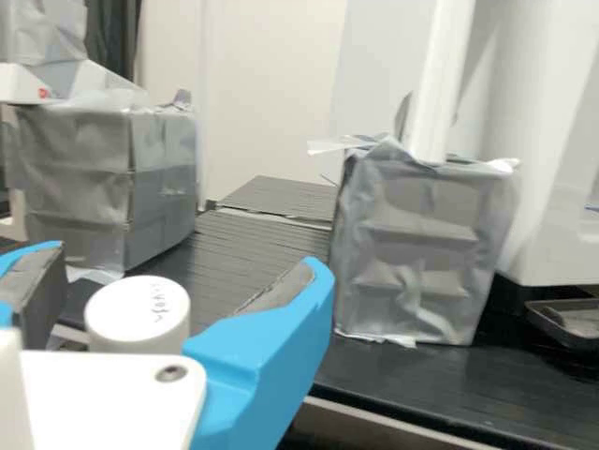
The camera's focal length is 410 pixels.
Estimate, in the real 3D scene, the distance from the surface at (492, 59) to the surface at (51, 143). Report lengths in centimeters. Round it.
30 cm.

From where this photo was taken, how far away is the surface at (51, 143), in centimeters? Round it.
28 cm.

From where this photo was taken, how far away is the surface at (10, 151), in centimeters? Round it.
30 cm.

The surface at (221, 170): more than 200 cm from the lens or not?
No.

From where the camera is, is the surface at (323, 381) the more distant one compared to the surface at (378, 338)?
No.

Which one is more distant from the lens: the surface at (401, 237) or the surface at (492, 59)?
The surface at (492, 59).

